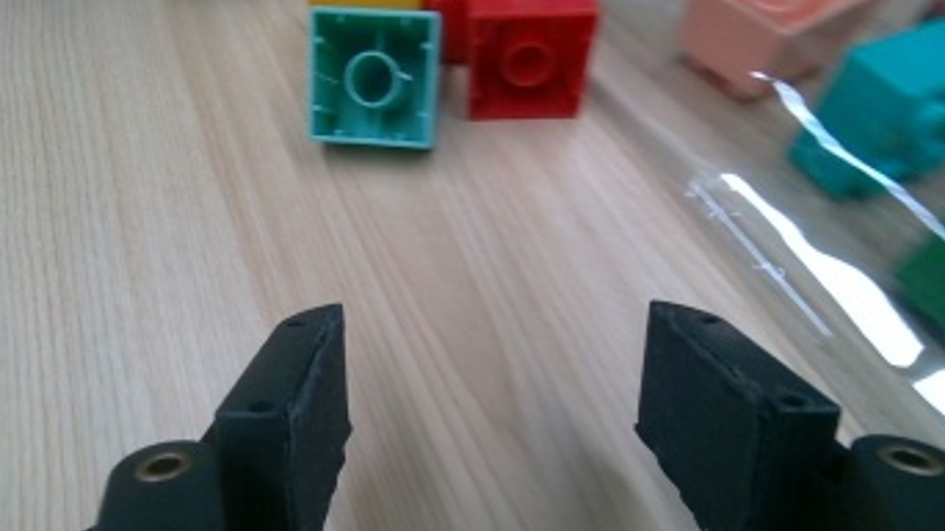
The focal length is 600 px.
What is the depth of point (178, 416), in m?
0.122
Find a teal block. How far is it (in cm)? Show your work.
Position in the image: (374, 45)
Opposite edges: (369, 143), (376, 13)
Apparent size = √((376 - 369)² + (143 - 13)²) = 130 px
Physical size ≈ 3.1 cm
Depth = focal length × physical size / apparent size = 600 × 3.1 / 130 = 14.3 cm
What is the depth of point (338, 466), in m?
0.089
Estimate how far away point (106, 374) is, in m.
0.127
